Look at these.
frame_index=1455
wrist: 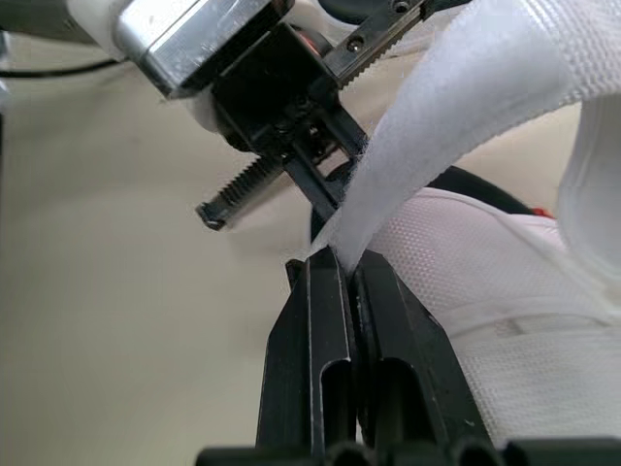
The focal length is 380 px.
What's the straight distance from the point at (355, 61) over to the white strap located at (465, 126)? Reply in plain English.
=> Straight line: 8.2 centimetres.
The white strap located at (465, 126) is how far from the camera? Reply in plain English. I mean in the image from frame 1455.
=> The white strap located at (465, 126) sits about 6.1 centimetres away.
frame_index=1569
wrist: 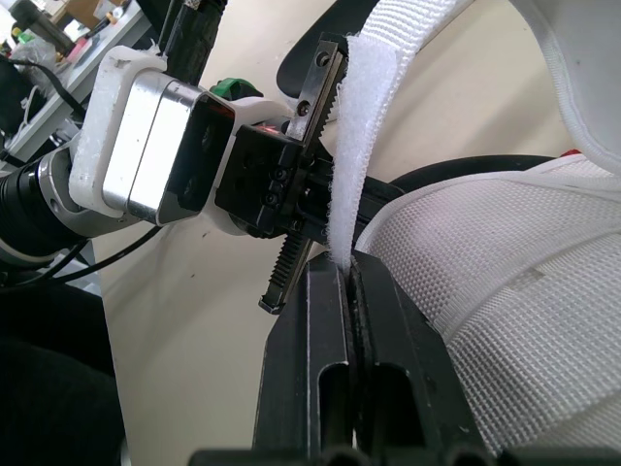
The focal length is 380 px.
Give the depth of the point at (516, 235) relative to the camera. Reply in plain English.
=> About 9.5 centimetres from the camera.
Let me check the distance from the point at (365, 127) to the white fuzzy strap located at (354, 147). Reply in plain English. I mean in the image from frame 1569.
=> Straight line: 0.4 centimetres.
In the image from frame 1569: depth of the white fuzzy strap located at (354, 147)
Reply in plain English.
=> I'd estimate 7.6 centimetres.
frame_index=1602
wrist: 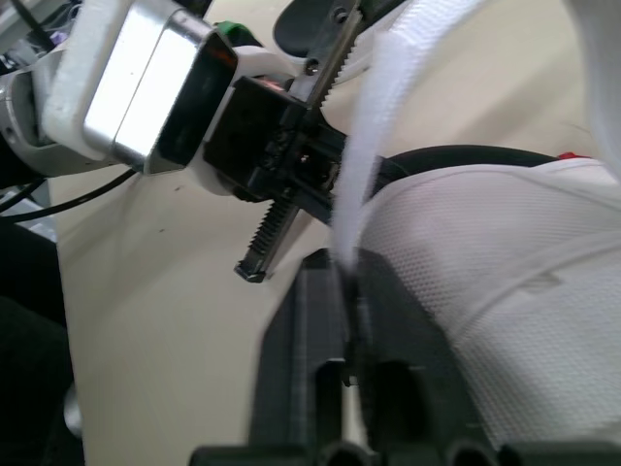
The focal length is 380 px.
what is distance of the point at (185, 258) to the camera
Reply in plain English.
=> About 21.4 centimetres from the camera.
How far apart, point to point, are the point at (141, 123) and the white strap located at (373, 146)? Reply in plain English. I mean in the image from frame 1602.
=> Close to 5.7 centimetres.
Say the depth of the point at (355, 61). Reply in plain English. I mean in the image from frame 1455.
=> Approximately 13.1 centimetres.
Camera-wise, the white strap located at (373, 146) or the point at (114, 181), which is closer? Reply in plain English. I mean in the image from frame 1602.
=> The closer one is the white strap located at (373, 146).
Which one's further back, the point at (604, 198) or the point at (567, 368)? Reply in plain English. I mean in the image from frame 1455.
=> That's the point at (604, 198).
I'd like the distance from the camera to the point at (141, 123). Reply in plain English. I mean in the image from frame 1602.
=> It's 9.0 centimetres away.
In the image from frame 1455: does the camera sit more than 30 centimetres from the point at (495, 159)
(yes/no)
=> no
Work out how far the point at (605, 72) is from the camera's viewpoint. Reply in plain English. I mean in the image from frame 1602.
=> The point at (605, 72) sits about 8.7 centimetres away.
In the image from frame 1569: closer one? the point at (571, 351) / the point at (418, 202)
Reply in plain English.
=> the point at (571, 351)
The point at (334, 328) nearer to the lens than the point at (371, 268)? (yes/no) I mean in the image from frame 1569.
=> yes
